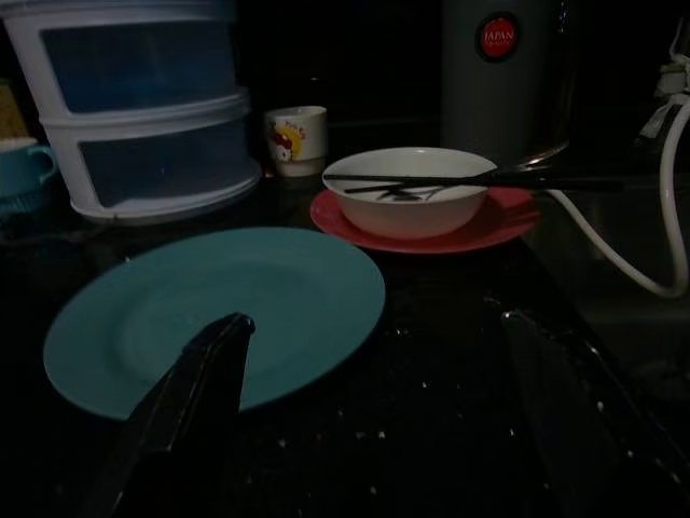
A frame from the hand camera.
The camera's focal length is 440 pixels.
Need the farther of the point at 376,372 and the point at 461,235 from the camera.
The point at 461,235
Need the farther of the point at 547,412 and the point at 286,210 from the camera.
The point at 286,210
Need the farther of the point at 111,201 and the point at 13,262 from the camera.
The point at 111,201
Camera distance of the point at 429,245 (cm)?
36.5 centimetres
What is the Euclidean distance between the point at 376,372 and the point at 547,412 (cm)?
17.1 centimetres
